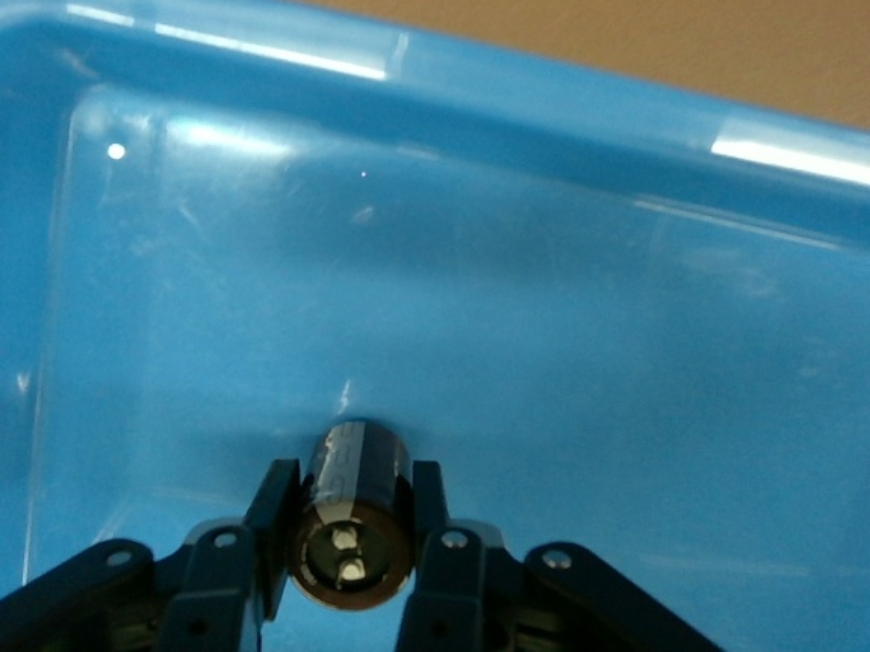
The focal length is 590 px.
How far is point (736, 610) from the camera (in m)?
0.184
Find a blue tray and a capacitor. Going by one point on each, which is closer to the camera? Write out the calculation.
Blue tray: pixel (215, 224), depth ≈ 16.2 cm
Capacitor: pixel (350, 549), depth ≈ 13.5 cm
Depths: 13.5 < 16.2
Closer to the camera: capacitor
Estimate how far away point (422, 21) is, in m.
0.153
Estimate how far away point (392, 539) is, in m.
0.135
